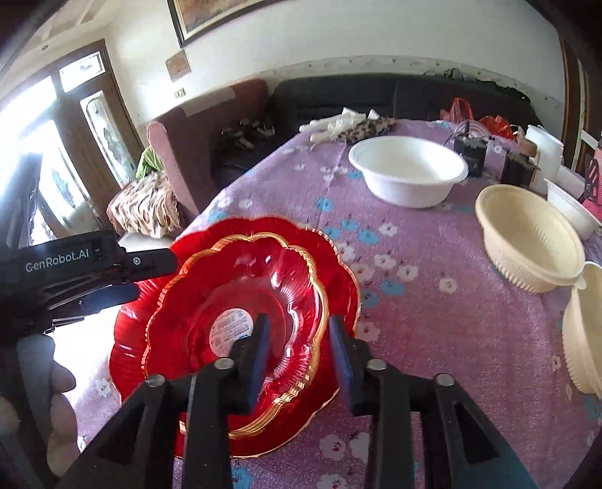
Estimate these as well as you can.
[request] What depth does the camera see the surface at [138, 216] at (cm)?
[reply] 158.4
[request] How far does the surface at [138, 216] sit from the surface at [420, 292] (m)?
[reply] 2.051
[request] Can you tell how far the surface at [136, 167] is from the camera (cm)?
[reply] 238.5
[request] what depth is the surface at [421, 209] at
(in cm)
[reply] 24.2
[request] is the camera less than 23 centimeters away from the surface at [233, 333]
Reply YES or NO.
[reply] YES
